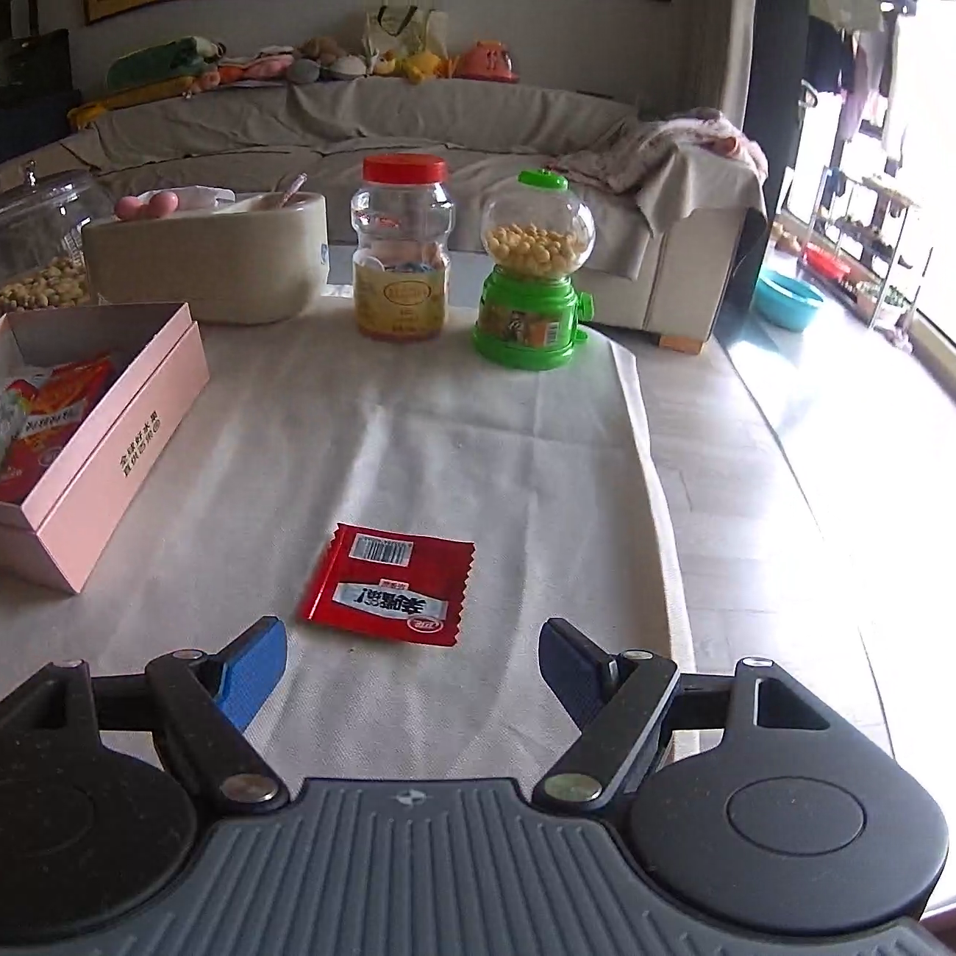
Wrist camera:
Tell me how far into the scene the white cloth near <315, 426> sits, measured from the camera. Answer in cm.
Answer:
approx. 35.6 centimetres
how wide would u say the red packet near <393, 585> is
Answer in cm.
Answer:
approx. 7.4 centimetres
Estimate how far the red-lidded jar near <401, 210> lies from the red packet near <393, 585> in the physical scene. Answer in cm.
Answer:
approx. 28.0 centimetres
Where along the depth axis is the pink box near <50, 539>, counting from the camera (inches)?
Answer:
approx. 9.0 inches
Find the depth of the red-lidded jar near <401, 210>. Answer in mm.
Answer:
approx. 371 millimetres
